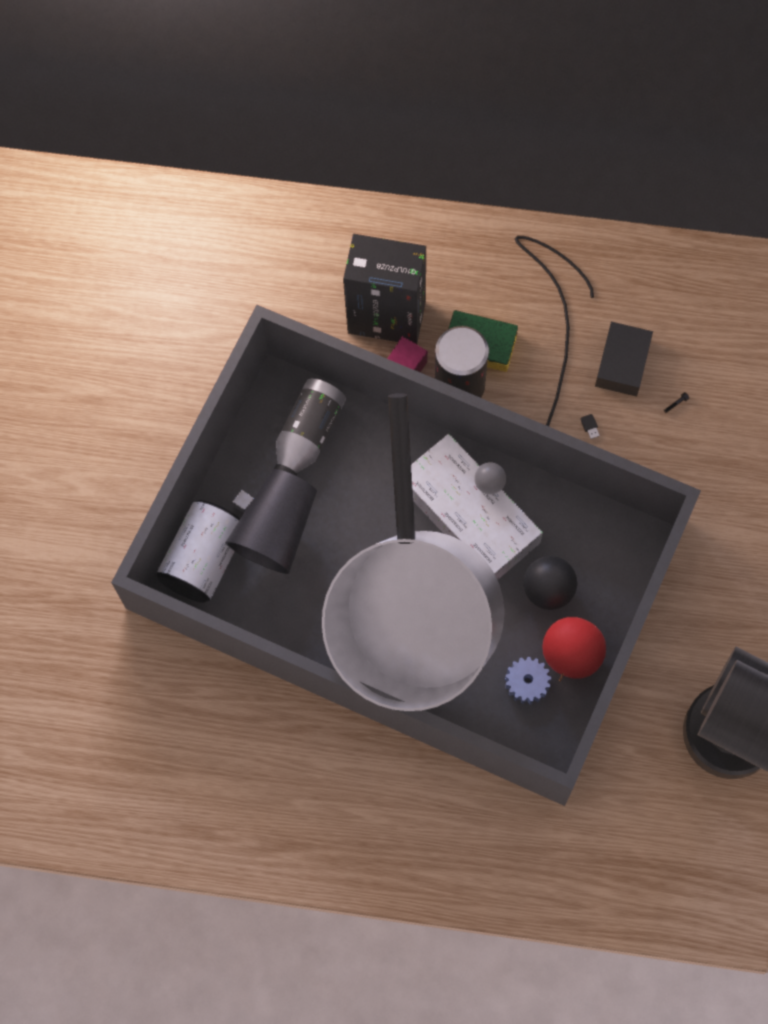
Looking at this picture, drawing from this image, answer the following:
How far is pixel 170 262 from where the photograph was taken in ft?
8.242

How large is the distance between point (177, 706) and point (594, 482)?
593 millimetres

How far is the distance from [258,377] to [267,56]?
43.9cm

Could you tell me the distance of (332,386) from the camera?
239.1cm

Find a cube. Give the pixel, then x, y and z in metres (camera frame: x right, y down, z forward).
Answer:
(409, 355), at (0.033, -0.202, 2.422)

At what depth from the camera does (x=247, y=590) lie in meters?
2.365

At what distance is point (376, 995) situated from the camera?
10.224ft

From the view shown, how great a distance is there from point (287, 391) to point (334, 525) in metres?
0.195

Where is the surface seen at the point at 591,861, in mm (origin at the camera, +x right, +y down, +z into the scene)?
(250, 420, 2255)

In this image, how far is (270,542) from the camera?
226.9cm

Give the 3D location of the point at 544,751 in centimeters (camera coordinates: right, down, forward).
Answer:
(19.6, 29.3, 229.5)

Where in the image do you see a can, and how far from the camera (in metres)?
(462,359), 2.330 metres

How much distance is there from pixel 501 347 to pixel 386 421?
0.177 metres

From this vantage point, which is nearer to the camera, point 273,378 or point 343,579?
point 343,579

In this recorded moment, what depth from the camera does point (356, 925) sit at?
3152 millimetres

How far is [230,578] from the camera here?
7.775 feet

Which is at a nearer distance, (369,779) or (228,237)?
(369,779)

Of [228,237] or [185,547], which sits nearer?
[185,547]

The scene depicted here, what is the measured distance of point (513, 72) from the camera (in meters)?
2.467
